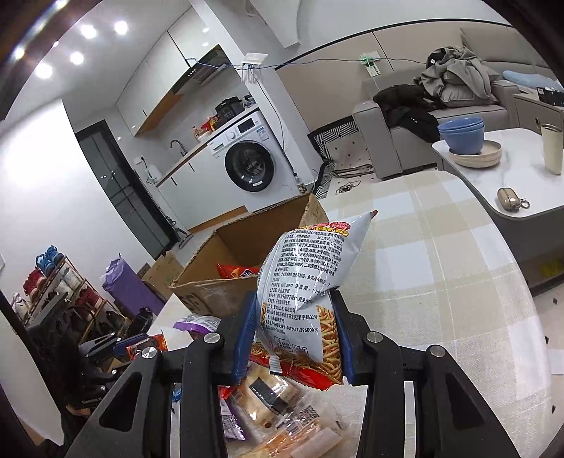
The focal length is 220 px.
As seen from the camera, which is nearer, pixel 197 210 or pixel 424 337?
pixel 424 337

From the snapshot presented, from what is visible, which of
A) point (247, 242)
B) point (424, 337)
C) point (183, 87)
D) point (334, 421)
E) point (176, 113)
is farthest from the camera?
point (176, 113)

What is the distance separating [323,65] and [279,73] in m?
0.497

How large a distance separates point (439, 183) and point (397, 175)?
1338 mm

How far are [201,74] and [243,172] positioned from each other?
137.3cm

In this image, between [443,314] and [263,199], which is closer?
[443,314]

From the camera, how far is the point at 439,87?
112.6 centimetres

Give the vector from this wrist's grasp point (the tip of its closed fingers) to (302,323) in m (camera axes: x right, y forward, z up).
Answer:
(0.004, -0.040, 0.002)

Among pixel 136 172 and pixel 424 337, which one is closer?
pixel 424 337

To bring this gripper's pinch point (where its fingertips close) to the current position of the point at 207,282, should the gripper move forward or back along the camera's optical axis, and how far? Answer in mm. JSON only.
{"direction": "forward", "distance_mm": 112}

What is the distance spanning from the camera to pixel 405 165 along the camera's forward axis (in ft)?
4.728

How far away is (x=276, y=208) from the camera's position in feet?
1.189

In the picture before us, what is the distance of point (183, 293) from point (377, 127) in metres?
1.614

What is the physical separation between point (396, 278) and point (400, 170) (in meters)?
1.548

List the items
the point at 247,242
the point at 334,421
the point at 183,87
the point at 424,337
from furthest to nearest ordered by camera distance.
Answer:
the point at 183,87
the point at 247,242
the point at 424,337
the point at 334,421

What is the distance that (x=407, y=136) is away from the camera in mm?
1277

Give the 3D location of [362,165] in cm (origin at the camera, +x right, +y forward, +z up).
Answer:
(71.2, 198.8, 79.5)

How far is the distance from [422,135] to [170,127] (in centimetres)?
320.4

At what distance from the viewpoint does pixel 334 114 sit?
2028mm

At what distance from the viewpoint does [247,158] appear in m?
2.116

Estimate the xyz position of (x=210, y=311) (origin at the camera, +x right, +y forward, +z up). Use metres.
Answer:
(-0.116, 0.282, -0.096)

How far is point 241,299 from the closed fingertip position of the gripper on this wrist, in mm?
130

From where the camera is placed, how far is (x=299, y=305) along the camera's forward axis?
0.302 feet

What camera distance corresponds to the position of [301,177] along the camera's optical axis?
84.46 inches

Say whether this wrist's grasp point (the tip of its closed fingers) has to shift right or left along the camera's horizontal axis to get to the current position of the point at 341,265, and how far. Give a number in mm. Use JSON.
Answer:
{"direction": "right", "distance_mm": 23}

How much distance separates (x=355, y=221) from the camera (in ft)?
0.378

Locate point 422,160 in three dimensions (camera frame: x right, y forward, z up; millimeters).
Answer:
(1008, 1350, 647)
